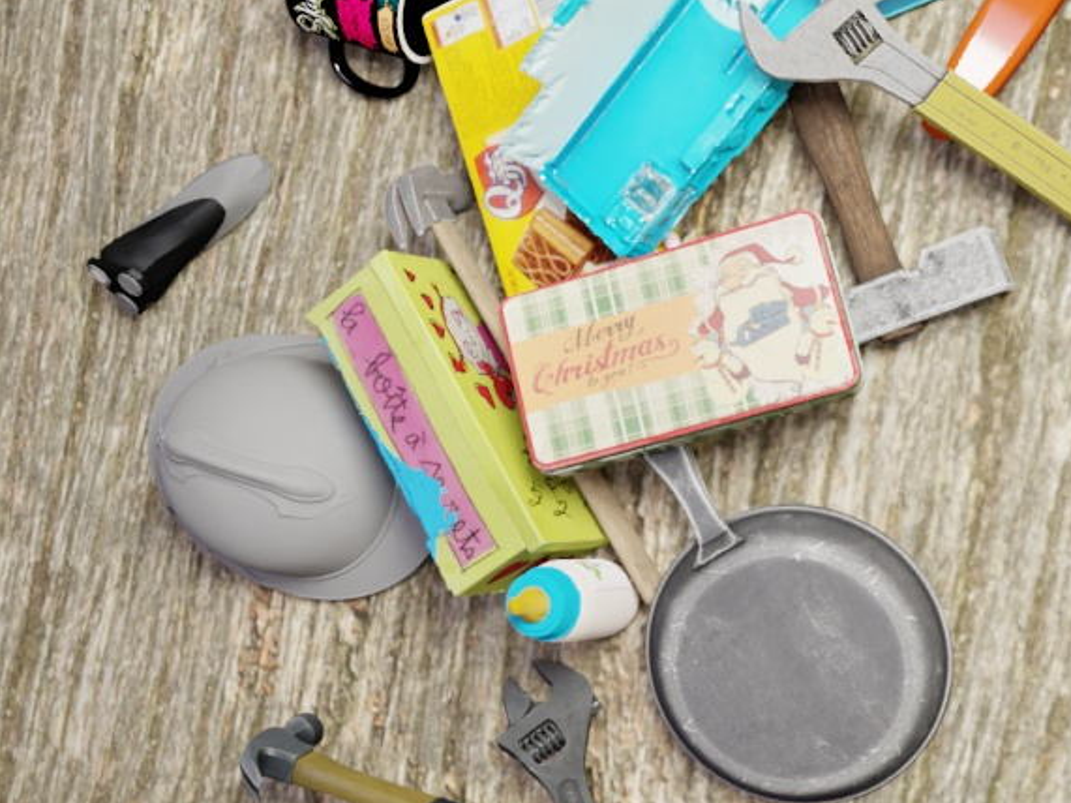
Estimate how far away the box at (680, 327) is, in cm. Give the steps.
Edge pixels: (517, 394), (844, 297)
Actual span across the line of sight ≈ 20.4 cm
Span in the image = √((844 - 517)² + (394 - 297)²) = 341 px
Focal length ≈ 1720 px
Depth = focal length · actual span / span in the image = 1720 · 20.4 / 341 = 102.9 cm
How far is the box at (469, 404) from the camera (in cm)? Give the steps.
Edge pixels: (375, 255), (534, 565)
Actual span across the line of sight ≈ 22.8 cm
Span in the image = √((534 - 375)² + (565 - 255)²) = 348 px
Depth = focal length · actual span / span in the image = 1720 · 22.8 / 348 = 112.7 cm
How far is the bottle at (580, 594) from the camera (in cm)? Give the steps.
Edge pixels: (505, 605), (638, 597)
Actual span across the line of sight ≈ 8.3 cm
Span in the image = √((638 - 505)² + (605 - 597)²) = 133 px
Depth = focal length · actual span / span in the image = 1720 · 8.3 / 133 = 107.3 cm
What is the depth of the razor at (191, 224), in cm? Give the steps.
Edge pixels: (109, 291), (266, 163)
Actual span across the line of sight ≈ 15.1 cm
Span in the image = √((266 - 109)² + (291 - 163)²) = 203 px
Depth = focal length · actual span / span in the image = 1720 · 15.1 / 203 = 127.9 cm
